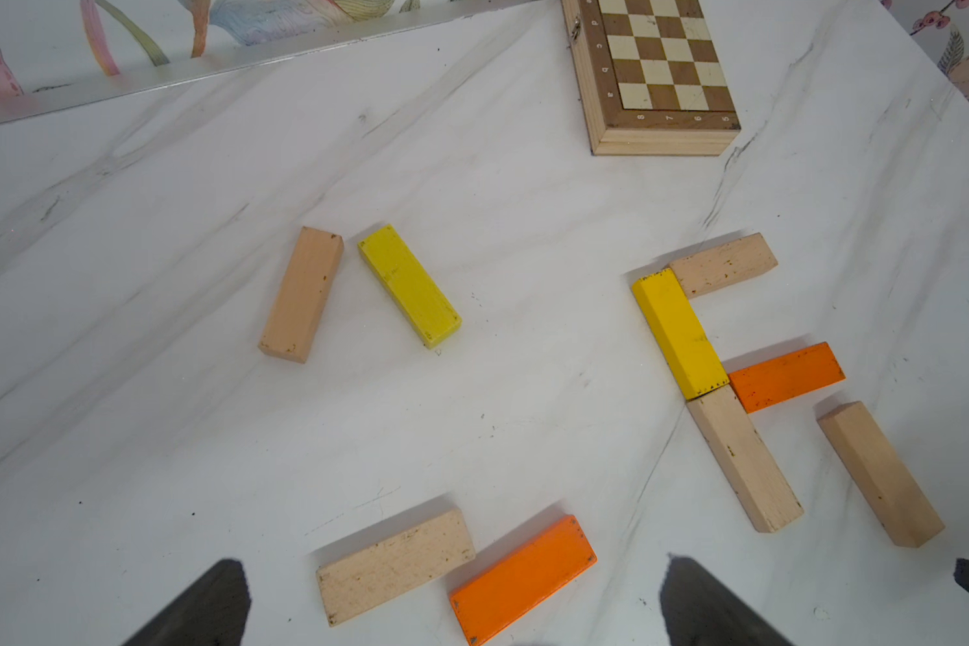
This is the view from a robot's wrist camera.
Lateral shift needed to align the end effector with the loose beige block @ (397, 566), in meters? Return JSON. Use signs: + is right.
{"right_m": -0.035}
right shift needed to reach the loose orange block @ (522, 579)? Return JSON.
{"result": true}
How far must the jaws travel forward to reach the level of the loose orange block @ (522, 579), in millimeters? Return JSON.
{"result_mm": 107}
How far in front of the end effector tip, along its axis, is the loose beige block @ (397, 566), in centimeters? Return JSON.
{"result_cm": 10.7}
